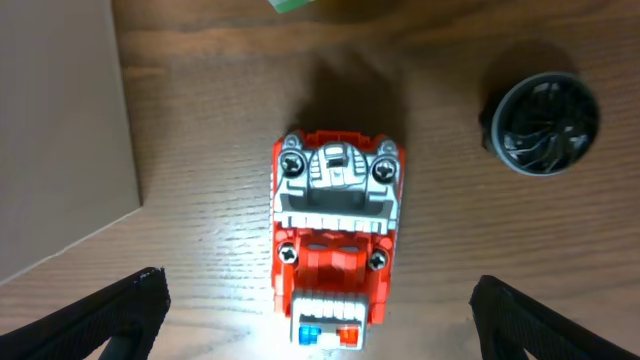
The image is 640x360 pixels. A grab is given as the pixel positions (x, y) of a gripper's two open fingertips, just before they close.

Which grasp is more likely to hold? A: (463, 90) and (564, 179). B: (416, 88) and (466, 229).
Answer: A

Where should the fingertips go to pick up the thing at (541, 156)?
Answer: [[510, 187], [543, 52]]

